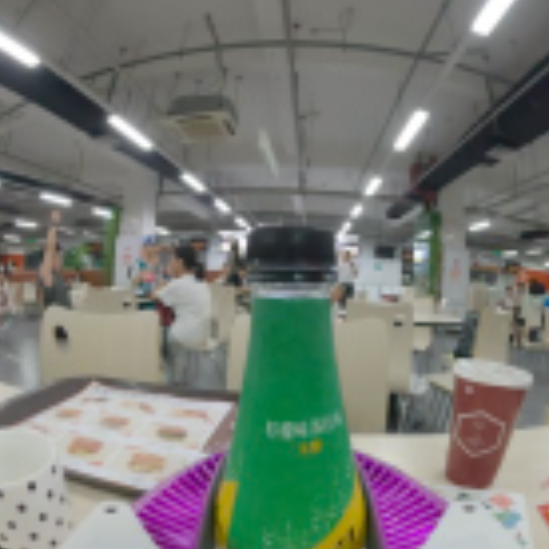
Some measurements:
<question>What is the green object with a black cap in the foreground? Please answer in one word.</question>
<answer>Bottle</answer>
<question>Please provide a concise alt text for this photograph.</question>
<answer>A table in a spacious cafeteria holds drinks and a tray, with chairs and diners in the background.</answer>
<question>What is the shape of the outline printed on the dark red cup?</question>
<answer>A hexagon</answer>
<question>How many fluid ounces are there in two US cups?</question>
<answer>There are 16 US fluid ounces in two US cups.</answer>
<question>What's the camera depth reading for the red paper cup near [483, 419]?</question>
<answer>0.27 metres</answer>
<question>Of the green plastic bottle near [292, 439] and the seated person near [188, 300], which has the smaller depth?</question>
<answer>The green plastic bottle</answer>
